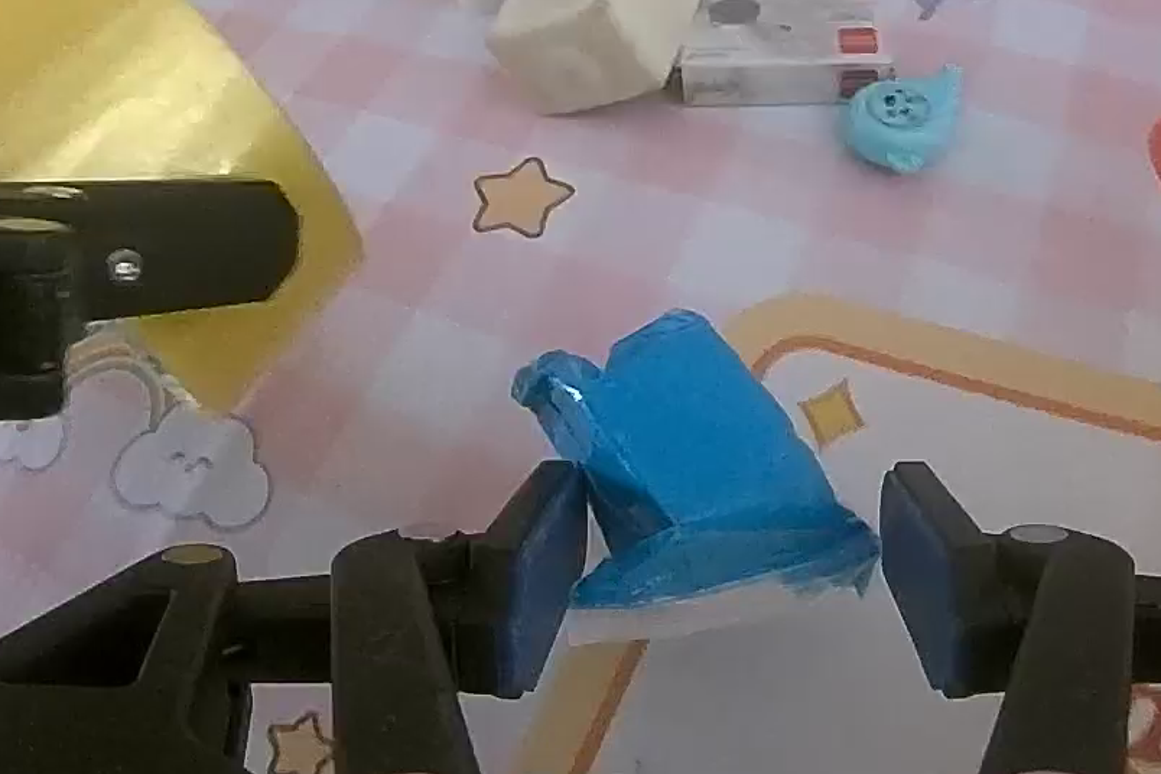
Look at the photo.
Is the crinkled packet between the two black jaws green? No, the packet is blue.
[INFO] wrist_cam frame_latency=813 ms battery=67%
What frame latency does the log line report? 813 ms
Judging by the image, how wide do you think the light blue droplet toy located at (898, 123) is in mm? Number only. 30
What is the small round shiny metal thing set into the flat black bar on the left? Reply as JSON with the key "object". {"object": "screw"}
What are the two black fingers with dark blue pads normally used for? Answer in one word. Gripping
